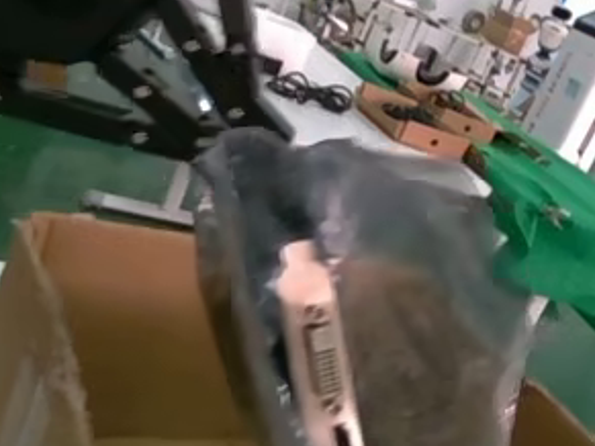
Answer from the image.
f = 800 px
Along the viewing direction, how far away is the surface at column 131, row 197?
1: 1.5 metres
2: 0.8 metres
3: 2.8 metres
Answer: 3
Is the surface at column 418, row 142 set back farther from the camera than the surface at column 567, row 185?
1: Yes
2: No
Answer: 2
What's the as-the-crow-flies distance from the surface at column 418, row 142 to the surface at column 485, row 146?
1: 0.1 metres
2: 0.3 metres
3: 0.6 metres
Answer: 2
